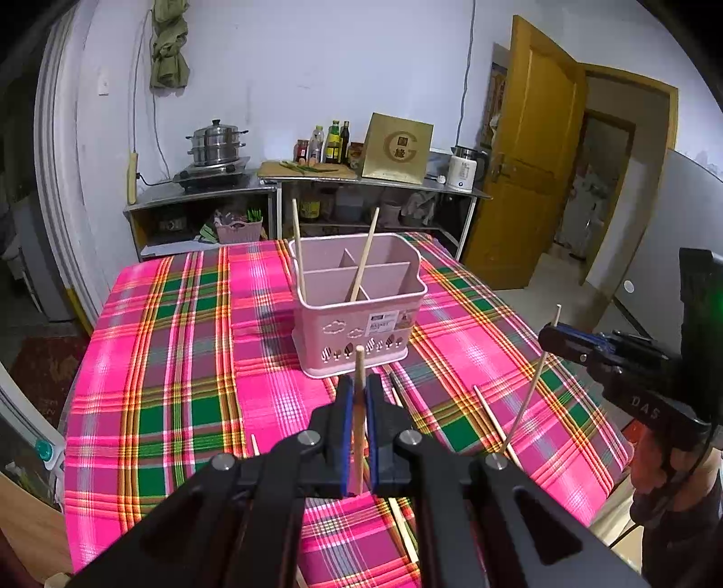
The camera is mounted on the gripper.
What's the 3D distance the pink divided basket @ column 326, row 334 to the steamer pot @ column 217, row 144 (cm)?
119.1
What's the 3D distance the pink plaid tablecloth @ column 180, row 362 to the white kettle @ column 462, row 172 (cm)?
140.4
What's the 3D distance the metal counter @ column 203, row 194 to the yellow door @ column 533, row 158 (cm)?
184.4
